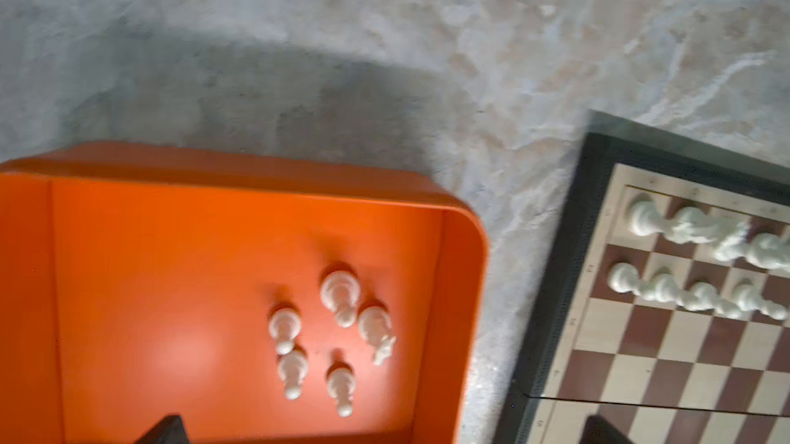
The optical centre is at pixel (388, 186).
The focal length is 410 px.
Input: Output the position of the white pawn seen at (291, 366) minus the position of the fingertips, along camera axes x right, y down, z forward, in millimeters.
Output: (-46, 28, 117)
